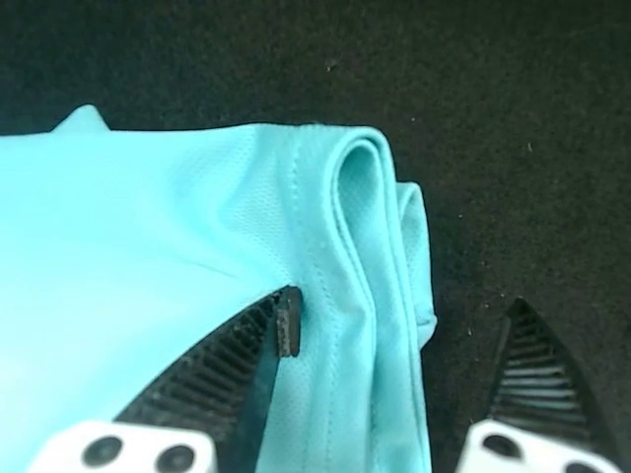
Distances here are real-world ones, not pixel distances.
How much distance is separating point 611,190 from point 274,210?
9.9cm

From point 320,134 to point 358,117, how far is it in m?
0.022

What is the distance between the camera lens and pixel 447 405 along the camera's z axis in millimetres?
147

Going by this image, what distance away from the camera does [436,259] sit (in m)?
0.141

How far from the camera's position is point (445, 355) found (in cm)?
14.6

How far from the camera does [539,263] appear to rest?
0.138m

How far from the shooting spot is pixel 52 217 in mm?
132

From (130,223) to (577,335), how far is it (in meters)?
0.141

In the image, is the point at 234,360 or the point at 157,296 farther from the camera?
the point at 157,296

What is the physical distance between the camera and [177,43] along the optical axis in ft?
0.449

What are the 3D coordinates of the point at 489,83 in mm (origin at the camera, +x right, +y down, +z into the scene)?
(52, -42, 130)

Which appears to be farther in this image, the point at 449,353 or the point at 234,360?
the point at 449,353

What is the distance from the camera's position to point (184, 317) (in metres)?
0.133

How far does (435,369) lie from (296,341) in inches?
2.12

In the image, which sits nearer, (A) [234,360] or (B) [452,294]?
(A) [234,360]

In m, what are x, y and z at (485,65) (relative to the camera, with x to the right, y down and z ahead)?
(0.050, -0.047, 0.129)

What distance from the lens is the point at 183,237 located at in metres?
0.133

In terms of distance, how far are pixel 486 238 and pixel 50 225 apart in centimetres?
13.1

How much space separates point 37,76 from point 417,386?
0.149m

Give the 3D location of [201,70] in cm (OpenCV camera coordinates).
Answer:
(-3.3, -4.9, 13.8)

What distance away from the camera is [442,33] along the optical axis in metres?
0.129
